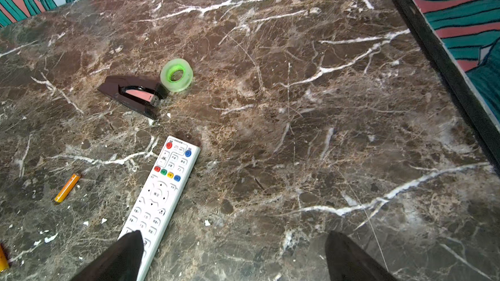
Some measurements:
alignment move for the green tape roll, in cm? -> About 8.4 centimeters to the left and 4.5 centimeters up.
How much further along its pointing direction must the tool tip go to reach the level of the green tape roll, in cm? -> It's 25.8 centimeters.
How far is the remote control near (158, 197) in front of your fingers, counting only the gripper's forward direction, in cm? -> 11.9 centimeters forward.
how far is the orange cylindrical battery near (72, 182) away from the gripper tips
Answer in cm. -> roughly 30.4 centimeters
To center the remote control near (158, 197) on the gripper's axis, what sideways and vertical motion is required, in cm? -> Aligning the claw with the remote control near (158, 197) in the gripper frame takes 9.0 centimeters to the left and 8.5 centimeters down.
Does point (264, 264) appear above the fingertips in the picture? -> No.
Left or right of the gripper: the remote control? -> Left, judging by the image.
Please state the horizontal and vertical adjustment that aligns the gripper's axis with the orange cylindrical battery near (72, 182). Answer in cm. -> The alignment correction needed for the orange cylindrical battery near (72, 182) in the tool frame is 23.6 centimeters to the left and 9.8 centimeters down.
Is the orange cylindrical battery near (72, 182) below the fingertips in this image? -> No.
